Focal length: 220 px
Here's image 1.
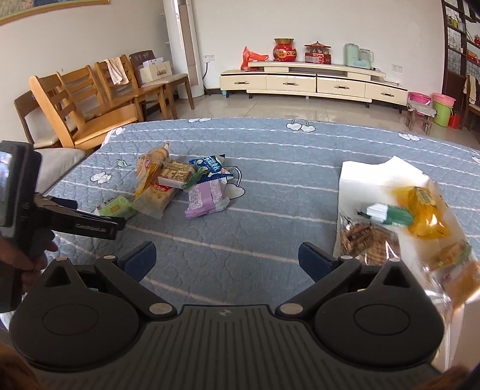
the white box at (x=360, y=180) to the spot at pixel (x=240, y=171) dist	18.8 cm
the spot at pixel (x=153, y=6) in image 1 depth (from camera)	193.7 cm
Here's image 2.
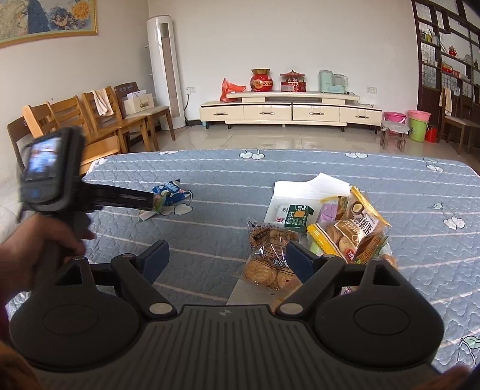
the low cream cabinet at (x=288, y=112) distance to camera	233.3 cm
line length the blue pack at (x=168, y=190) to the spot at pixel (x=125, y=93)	213.2 cm
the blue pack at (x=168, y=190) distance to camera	45.4 cm
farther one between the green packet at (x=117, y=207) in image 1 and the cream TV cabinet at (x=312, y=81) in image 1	The cream TV cabinet
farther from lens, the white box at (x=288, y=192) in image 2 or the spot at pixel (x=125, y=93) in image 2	The spot at pixel (x=125, y=93) in image 2
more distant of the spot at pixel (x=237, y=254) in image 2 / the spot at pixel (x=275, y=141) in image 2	The spot at pixel (x=275, y=141) in image 2
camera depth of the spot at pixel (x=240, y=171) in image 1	35.6 cm
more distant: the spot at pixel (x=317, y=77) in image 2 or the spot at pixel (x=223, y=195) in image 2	The spot at pixel (x=317, y=77) in image 2
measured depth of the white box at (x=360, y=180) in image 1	29.3 cm
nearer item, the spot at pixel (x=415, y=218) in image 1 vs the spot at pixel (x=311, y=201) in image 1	The spot at pixel (x=415, y=218) in image 1
